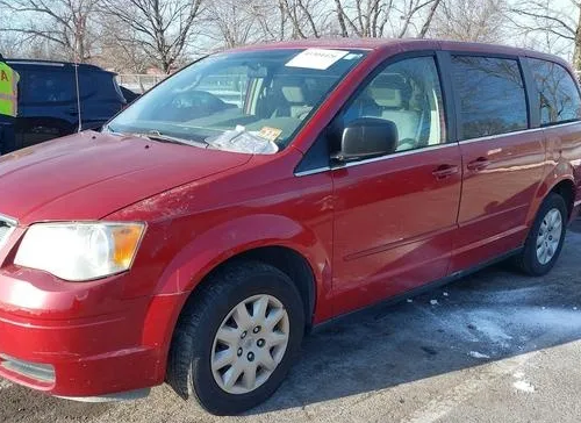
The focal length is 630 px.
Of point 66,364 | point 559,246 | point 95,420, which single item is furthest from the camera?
point 559,246

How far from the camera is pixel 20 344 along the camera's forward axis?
101 inches

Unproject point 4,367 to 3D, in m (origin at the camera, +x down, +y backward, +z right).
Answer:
(0.68, -2.72, -1.25)

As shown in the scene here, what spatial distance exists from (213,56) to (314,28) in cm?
1311

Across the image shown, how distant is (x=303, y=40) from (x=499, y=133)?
5.06 ft

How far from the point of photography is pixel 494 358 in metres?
3.90

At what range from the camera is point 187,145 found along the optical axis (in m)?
3.34

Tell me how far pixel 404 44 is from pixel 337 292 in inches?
63.1

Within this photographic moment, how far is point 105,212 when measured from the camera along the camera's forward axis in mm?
2600

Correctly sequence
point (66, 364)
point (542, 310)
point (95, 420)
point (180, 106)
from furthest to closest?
1. point (542, 310)
2. point (180, 106)
3. point (95, 420)
4. point (66, 364)

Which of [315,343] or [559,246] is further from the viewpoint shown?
[559,246]

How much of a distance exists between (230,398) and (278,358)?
13.0 inches

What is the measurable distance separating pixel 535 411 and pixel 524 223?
210cm

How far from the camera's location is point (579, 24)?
17.5 meters

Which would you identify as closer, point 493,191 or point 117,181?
point 117,181

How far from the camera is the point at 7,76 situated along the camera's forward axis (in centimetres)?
812

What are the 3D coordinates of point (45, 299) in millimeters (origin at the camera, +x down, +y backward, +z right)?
(348, -2484, -970)

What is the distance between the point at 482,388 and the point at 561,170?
8.45 ft

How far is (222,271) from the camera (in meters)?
2.93

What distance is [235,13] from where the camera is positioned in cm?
2299

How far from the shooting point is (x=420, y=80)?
403 cm

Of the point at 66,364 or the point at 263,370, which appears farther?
the point at 263,370

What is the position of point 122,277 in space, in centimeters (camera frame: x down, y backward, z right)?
(27, -255, -68)
